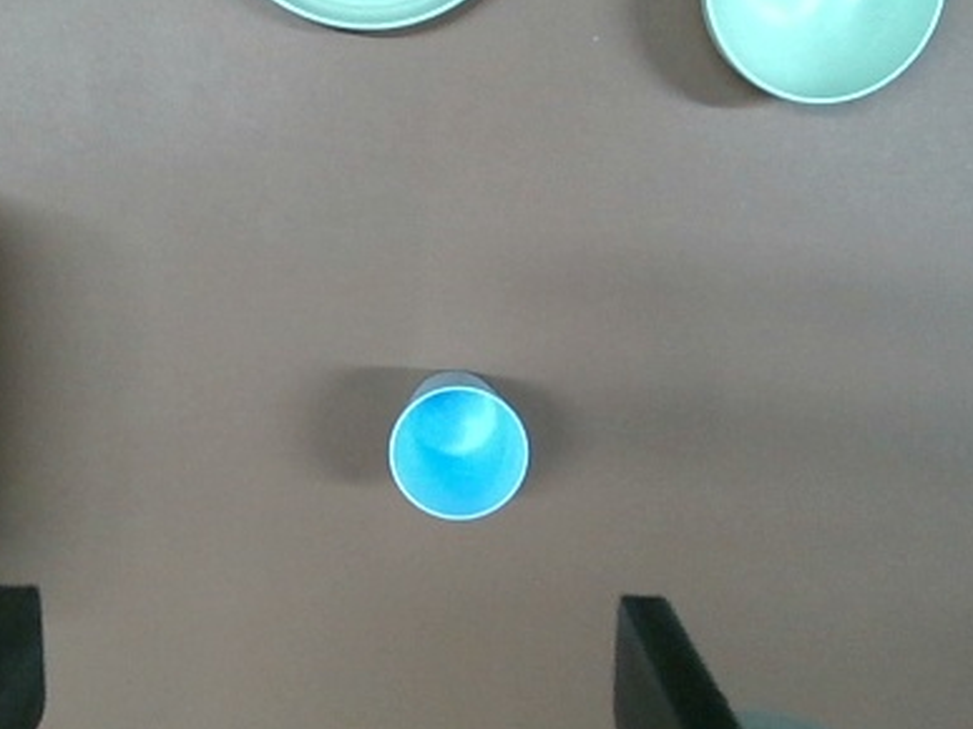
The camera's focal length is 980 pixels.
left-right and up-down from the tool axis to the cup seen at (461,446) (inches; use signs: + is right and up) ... 2, -3
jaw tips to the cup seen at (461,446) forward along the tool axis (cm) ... 43
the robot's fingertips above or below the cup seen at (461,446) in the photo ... below
